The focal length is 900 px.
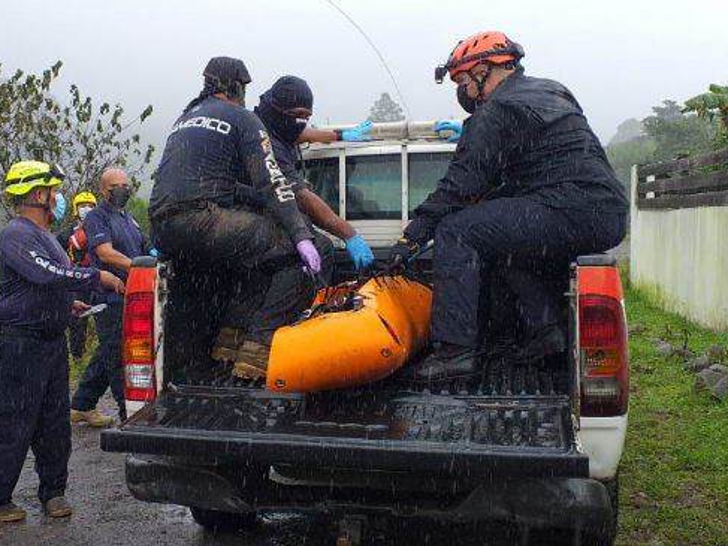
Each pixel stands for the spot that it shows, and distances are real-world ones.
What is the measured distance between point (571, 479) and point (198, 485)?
1467 millimetres

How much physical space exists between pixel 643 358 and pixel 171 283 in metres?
5.98

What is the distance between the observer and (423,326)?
427cm

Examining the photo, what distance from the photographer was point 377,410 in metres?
3.68

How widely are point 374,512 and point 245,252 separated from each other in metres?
1.42

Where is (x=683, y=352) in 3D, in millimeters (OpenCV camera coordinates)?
(3004, 745, 8591)

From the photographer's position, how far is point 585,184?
13.8 feet

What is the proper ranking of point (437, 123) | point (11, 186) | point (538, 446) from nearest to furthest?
point (538, 446) < point (11, 186) < point (437, 123)

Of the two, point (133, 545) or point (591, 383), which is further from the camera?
point (133, 545)

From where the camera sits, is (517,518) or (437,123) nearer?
(517,518)

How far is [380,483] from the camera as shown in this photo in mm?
3480

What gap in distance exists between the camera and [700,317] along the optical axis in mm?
10007

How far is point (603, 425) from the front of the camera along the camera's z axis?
3.63 m

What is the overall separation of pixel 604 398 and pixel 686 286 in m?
7.65

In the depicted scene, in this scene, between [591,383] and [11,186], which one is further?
[11,186]

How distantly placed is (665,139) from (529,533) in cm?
4362

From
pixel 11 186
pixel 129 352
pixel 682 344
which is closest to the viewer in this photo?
pixel 129 352

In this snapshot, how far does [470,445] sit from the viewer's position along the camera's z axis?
3.25 m

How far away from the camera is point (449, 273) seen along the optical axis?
13.4ft

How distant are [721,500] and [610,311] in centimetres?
192

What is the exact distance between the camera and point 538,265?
4349 millimetres

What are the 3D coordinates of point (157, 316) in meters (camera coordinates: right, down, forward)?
(-0.93, 0.19, 3.99)

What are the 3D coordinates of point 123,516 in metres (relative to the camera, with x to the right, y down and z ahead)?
(-1.32, 1.34, 4.88)
